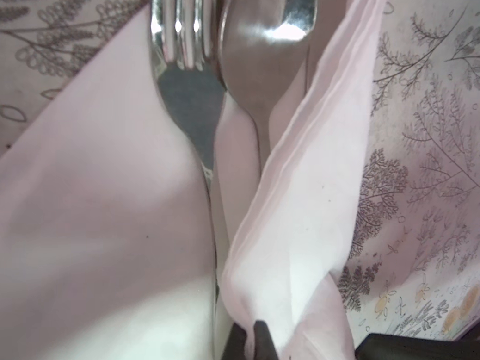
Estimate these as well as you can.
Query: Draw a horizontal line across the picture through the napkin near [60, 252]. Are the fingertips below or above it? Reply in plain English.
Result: The fingertips appear below the napkin near [60, 252] in the picture.
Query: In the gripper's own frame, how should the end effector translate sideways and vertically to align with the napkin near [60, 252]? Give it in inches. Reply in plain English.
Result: The in-plane displacement from the gripper axis to the napkin near [60, 252] amounts to 2.1in to the left and 1.1in up.
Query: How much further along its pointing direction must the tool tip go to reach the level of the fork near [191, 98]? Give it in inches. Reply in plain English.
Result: The forward offset of the fork near [191, 98] from the gripper's fingertips along the approach axis is 1.3in.
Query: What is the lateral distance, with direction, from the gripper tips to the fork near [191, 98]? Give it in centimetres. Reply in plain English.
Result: Measured left/right from the fingertips, the fork near [191, 98] sits 1.7cm to the left.
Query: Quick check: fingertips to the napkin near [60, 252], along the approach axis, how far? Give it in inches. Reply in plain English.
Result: Depth-wise, along the approach, the napkin near [60, 252] lies in front of the fingers by 0.3in.
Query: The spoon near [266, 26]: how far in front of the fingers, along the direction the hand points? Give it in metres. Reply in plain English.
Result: Depth-wise, along the approach, the spoon near [266, 26] lies in front of the fingers by 0.044m.
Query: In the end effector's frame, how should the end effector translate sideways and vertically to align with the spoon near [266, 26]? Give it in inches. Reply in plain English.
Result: The alignment correction needed for the spoon near [266, 26] in gripper coordinates is 0.2in to the right and 3.1in up.
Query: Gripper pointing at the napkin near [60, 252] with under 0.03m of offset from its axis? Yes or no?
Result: no
